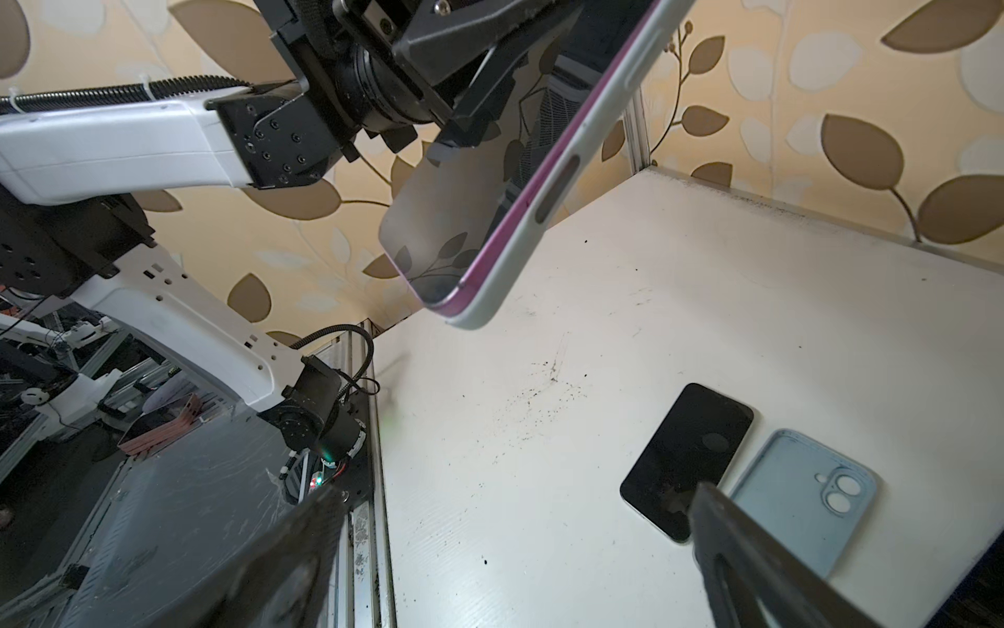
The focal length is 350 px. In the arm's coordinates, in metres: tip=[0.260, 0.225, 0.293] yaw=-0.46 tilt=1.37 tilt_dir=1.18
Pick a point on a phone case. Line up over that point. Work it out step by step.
Phone case: at (803, 491)
Going straight down, the gripper lands: below the image
Gap right in the image ≈ 0.169 m
Gap up in the image ≈ 0.096 m
Image right, in the arm's axes = (cos(yaw), sin(yaw)) = (cos(-0.46), sin(-0.46)) = (0.896, -0.444)
Image up, in the arm's axes = (-sin(yaw), cos(yaw)) = (0.444, 0.896)
Move = gap right × image right + gap up × image up = 0.169 × (0.896, -0.444) + 0.096 × (0.444, 0.896) = (0.194, 0.011) m
Goal = tip + move = (0.260, 0.225) + (0.194, 0.011) = (0.454, 0.236) m
Length of the move = √(0.194² + 0.011²) = 0.194 m
Lined up already (within 0.02 m)? 0.194 ≥ 0.02, so no
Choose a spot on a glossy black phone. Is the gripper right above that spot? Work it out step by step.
Glossy black phone: at (692, 448)
Going straight down, the gripper lands: below the image
Gap right in the image ≈ 0.097 m
Gap up in the image ≈ 0.146 m
Image right, in the arm's axes = (cos(yaw), sin(yaw)) = (cos(-0.46), sin(-0.46)) = (0.896, -0.444)
Image up, in the arm's axes = (-sin(yaw), cos(yaw)) = (0.444, 0.896)
Move = gap right × image right + gap up × image up = 0.097 × (0.896, -0.444) + 0.146 × (0.444, 0.896) = (0.152, 0.088) m
Goal = tip + move = (0.260, 0.225) + (0.152, 0.088) = (0.412, 0.313) m
Length of the move = √(0.152² + 0.088²) = 0.176 m
Lined up (within 0.02 m)? 0.176 ≥ 0.02, so no
